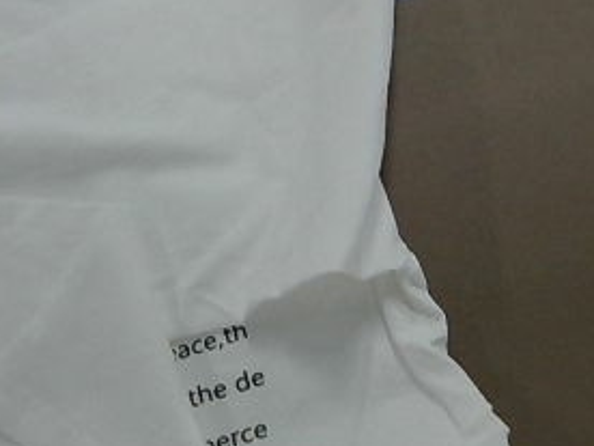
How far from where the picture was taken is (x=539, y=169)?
471 mm

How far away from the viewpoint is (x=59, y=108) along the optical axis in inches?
20.04

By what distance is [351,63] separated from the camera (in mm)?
495

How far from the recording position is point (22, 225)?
0.49 metres

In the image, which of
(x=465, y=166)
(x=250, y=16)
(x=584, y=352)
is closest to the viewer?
(x=584, y=352)

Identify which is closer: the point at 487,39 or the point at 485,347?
the point at 485,347

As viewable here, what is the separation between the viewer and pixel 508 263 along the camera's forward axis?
461 millimetres

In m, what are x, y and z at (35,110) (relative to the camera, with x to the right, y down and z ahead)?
(-0.130, -0.056, 0.510)

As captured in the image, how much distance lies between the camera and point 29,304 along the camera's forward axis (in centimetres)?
48.4

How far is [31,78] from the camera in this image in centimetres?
51.6

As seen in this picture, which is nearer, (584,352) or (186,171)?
(584,352)

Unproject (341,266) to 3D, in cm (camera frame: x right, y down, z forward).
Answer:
(2.1, 2.0, 46.3)

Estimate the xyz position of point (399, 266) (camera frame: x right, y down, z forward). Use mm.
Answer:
(47, 20, 460)

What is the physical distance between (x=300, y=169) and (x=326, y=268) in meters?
0.05

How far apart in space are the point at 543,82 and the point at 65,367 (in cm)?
26.4

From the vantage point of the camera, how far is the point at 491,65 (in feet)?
1.60

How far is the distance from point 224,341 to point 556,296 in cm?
15.4

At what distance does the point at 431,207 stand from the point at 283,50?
0.11m

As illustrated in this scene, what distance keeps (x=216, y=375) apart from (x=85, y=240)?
0.301 ft

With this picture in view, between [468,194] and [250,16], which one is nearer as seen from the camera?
[468,194]

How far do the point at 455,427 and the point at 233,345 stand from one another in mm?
107

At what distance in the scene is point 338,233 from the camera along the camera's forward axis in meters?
0.47

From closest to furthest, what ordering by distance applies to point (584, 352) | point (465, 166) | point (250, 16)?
1. point (584, 352)
2. point (465, 166)
3. point (250, 16)
